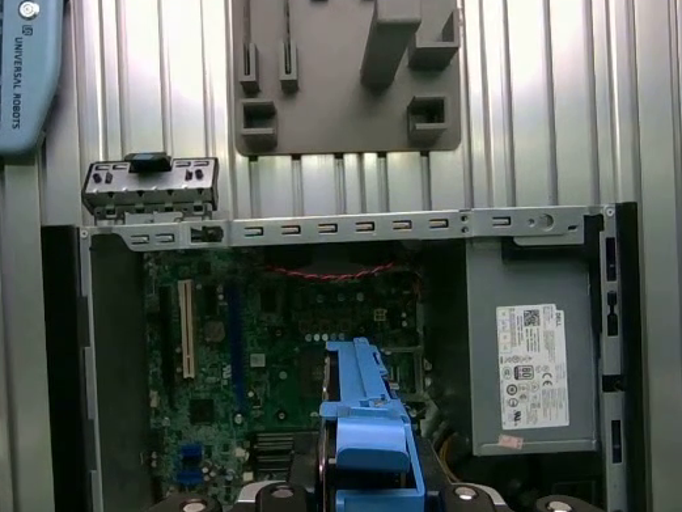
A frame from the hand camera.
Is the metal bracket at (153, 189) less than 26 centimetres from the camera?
Nope.
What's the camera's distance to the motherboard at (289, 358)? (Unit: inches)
Approximately 18.2 inches.
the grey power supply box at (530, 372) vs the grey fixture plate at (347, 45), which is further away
The grey fixture plate.
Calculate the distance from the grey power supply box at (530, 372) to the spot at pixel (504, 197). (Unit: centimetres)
Approximately 20.8 centimetres.
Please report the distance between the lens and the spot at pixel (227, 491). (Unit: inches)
Approximately 18.1 inches.
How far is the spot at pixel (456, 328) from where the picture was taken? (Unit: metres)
Approximately 0.356 metres.
